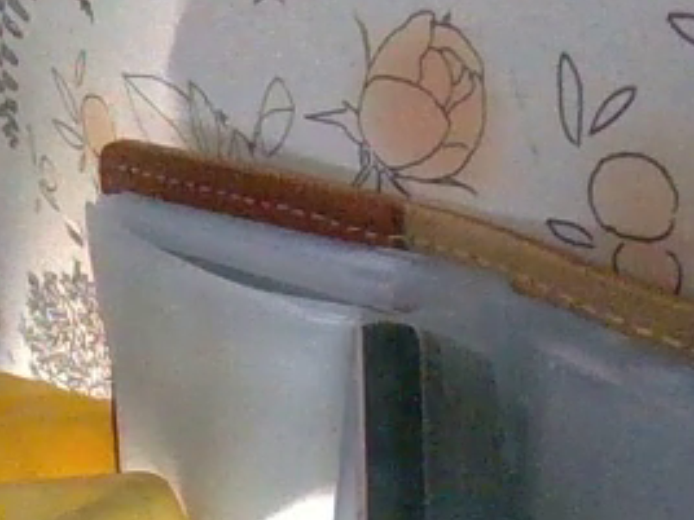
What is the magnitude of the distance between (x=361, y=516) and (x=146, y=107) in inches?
2.75

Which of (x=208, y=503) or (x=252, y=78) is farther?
(x=208, y=503)

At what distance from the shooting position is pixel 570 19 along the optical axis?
87 mm

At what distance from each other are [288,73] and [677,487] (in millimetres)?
63

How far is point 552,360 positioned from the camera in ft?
0.310

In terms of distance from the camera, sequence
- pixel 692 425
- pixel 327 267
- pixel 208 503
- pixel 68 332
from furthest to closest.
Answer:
pixel 68 332 → pixel 208 503 → pixel 327 267 → pixel 692 425

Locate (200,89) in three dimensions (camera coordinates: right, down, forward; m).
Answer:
(-0.019, -0.022, 0.134)

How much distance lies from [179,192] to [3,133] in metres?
0.066

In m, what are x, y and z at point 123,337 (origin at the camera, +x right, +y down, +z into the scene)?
(-0.034, 0.012, 0.155)

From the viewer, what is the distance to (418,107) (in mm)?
103

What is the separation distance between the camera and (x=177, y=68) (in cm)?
13.7

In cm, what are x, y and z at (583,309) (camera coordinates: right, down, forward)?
(2.2, 0.5, 9.2)

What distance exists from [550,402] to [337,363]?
28 millimetres

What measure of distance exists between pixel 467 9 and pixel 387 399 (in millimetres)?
40

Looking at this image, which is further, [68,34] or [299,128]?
[68,34]

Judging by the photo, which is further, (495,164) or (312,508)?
(312,508)

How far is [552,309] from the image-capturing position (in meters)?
0.095

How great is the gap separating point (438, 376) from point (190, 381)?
1.88 inches

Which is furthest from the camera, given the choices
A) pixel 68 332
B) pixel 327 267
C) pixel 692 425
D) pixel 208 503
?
pixel 68 332

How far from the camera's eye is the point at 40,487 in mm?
141

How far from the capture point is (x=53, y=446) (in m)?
0.164

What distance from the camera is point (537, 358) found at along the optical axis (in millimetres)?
96

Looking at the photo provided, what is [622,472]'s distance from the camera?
9.0 cm
